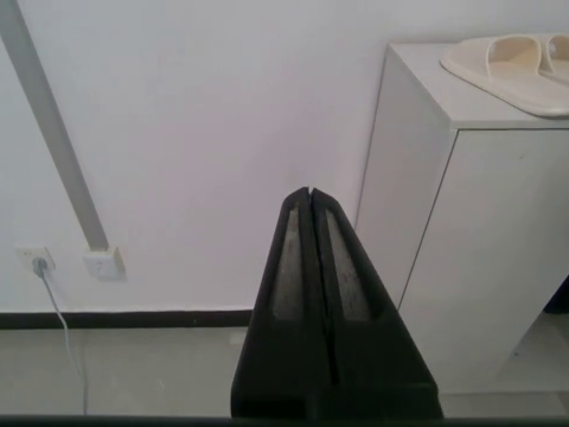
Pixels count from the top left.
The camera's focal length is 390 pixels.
How far is the surface at (560,185) from the surface at (289,136)?
(a) 15.3 centimeters
(b) 46.3 centimeters
(c) 26.7 centimeters
(b) 46.3 centimeters
Please verify whether the lens is less than 30 centimeters from the surface at (76,151).
(a) No
(b) Yes
(a) No
Does the surface at (289,136) lie beyond 150 centimeters of the camera?
(a) No
(b) Yes
(a) No
Please estimate how far the surface at (76,151) lies from the surface at (515,243).
(a) 81.0 centimeters
(b) 171.0 centimeters
(c) 38.4 centimeters
(d) 18.2 centimeters
(a) 81.0 centimeters
